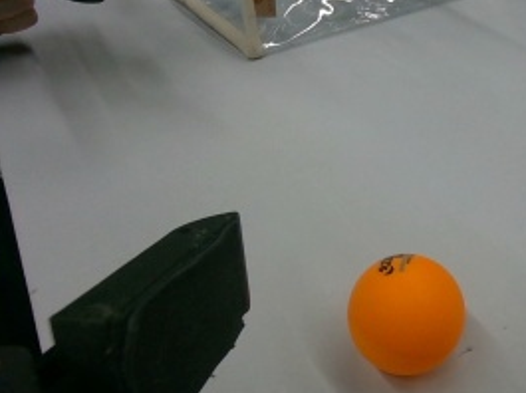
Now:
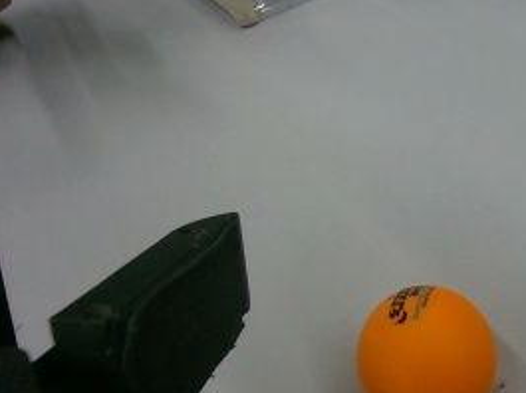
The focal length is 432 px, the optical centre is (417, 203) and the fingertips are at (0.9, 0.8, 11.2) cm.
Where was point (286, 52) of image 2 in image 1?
[288, 81]
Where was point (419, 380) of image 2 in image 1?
[402, 319]
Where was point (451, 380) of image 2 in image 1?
[428, 320]
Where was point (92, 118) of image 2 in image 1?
[103, 125]
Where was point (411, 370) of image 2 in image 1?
[396, 310]
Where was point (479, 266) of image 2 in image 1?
[451, 257]
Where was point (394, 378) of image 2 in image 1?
[381, 317]
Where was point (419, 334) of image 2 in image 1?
[403, 282]
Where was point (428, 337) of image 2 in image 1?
[410, 285]
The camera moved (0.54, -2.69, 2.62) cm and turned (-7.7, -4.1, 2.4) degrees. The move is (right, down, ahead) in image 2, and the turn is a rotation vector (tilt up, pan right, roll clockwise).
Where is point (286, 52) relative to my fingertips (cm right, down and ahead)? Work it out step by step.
Match in image 1: (288, 81)
Lens distortion: small
With the camera's turn undone = (288, 81) rotated by (7.7, 4.1, -2.4) degrees = (309, 24)
Disparity in y = 24 − 52 = -28 px
Pixels from centre = 24 − 203 = -179 px
Depth = (focal length × move down − pixels from centre × move ahead) / disparity = (432 × (-2.69) − (-179) × 2.62) / (-28) = (-1162.08 − (-468.98)) / (-28) = -693.1 / (-28) = 24.8 cm
Right of the camera = (x − centre x) × depth / focal length = (286 − 417) × 24.8 / 432 = -7.5 cm
Down from the camera = (y − centre y) × depth / focal length = (52 − 203) × 24.8 / 432 = -8.7 cm
Offset = (right, down, depth) − fingertips = (-7.5, -8.7, 24.8) − (0.9, 0.8, 11.2) = (-8.4, -9.5, 13.6) cm
Between the fingers? no
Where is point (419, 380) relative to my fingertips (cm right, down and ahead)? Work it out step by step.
Match in image 1: (402, 319)
Lens distortion: small
With the camera's turn undone = (402, 319) rotated by (7.7, 4.1, -2.4) degrees = (437, 258)
Disparity in y = 258 − 380 = -122 px
Pixels from centre = 258 − 203 = 55 px
Depth = (focal length × move down − pixels from centre × move ahead) / disparity = (432 × (-2.69) − 55 × 2.62) / (-122) = (-1162.08 − 144.1) / (-122) = -1306.18 / (-122) = 10.7 cm
Right of the camera = (x − centre x) × depth / focal length = (419 − 417) × 10.7 / 432 = 0.0 cm
Down from the camera = (y − centre y) × depth / focal length = (380 − 203) × 10.7 / 432 = 4.4 cm
Offset = (right, down, depth) − fingertips = (0.0, 4.4, 10.7) − (0.9, 0.8, 11.2) = (-0.9, 3.6, -0.5) cm
Between the fingers? no
